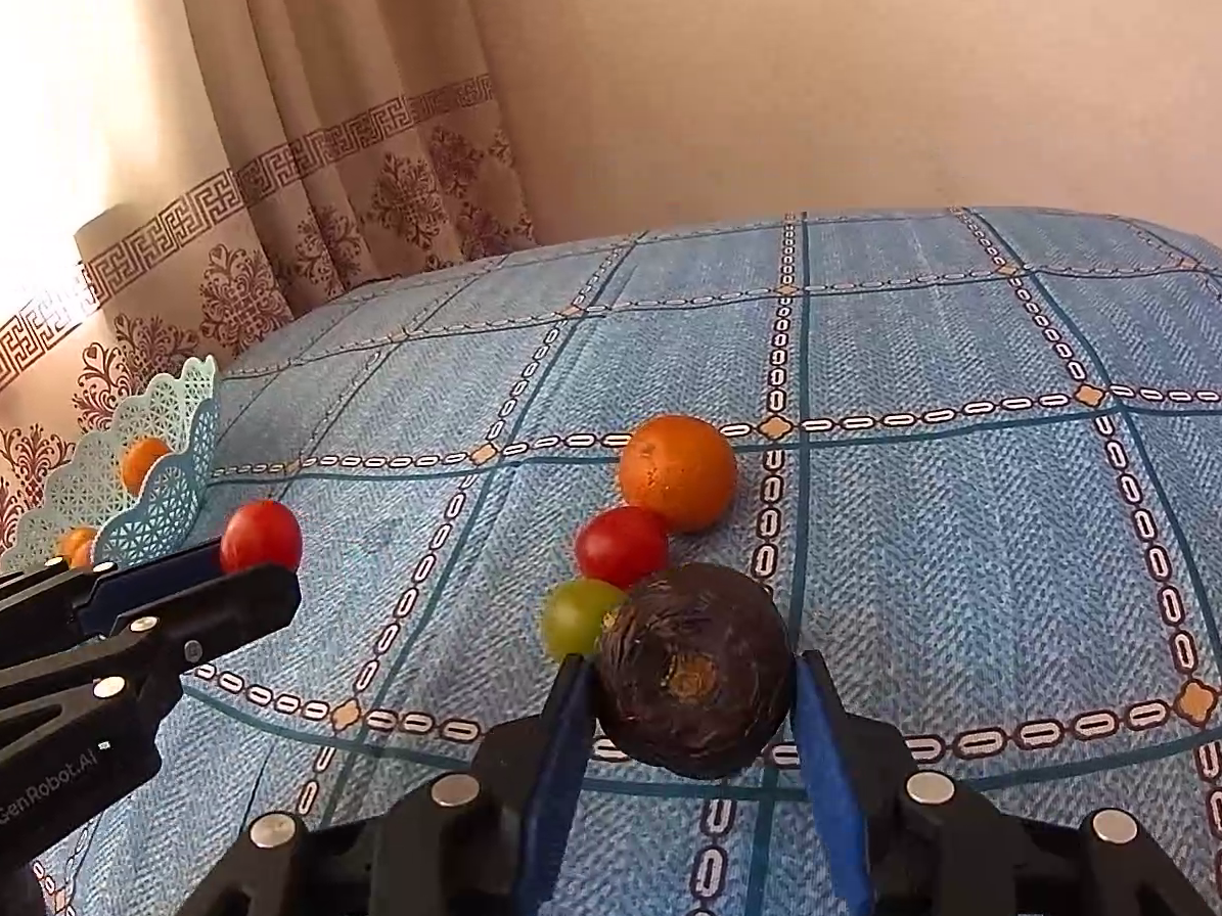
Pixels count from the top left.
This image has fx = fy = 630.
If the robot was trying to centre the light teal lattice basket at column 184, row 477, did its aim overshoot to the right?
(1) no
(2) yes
(2)
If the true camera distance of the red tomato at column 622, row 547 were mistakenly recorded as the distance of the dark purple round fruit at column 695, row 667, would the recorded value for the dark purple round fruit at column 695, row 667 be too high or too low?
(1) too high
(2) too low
(1)
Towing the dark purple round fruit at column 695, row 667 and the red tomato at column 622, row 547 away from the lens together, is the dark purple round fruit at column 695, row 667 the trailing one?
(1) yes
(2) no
(1)
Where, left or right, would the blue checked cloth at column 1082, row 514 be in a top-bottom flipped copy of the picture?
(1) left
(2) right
(2)
